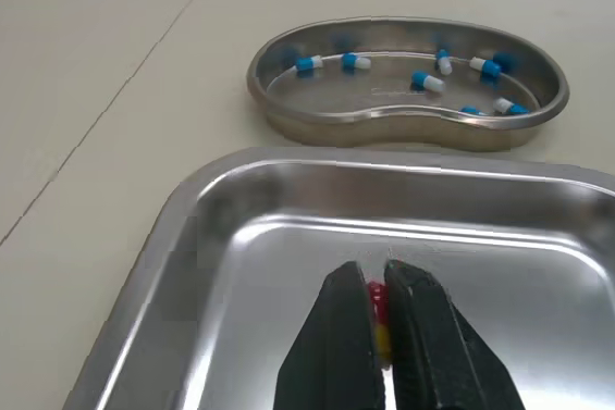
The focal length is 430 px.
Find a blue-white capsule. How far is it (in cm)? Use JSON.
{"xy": [421, 81], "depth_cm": 26.8}
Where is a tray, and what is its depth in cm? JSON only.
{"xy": [557, 260], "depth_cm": 18.7}
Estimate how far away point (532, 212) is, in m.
0.189
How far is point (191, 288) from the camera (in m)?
0.166
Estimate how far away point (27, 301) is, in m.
0.176
